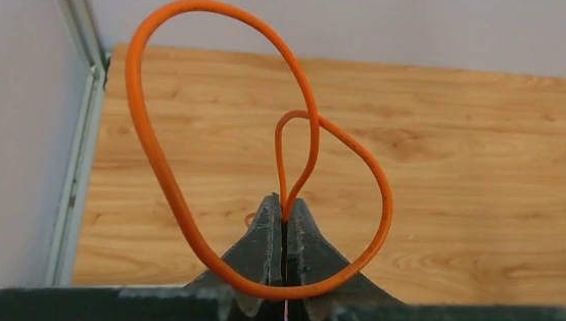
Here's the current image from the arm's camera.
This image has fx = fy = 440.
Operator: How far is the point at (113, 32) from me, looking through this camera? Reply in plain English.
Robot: Along the camera's viewing axis, the point at (113, 32) is 0.646 meters out.
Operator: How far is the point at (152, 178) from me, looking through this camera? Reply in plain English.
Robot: Along the camera's viewing axis, the point at (152, 178) is 0.580 meters out.
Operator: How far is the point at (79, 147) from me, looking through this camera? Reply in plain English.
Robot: Along the camera's viewing axis, the point at (79, 147) is 0.605 meters out.
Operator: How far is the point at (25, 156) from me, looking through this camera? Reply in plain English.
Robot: Along the camera's viewing axis, the point at (25, 156) is 0.481 meters out.
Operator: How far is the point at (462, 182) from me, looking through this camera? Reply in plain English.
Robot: Along the camera's viewing axis, the point at (462, 182) is 0.646 meters out.
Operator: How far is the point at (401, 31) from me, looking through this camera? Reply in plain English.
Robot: Along the camera's viewing axis, the point at (401, 31) is 0.660 meters out.
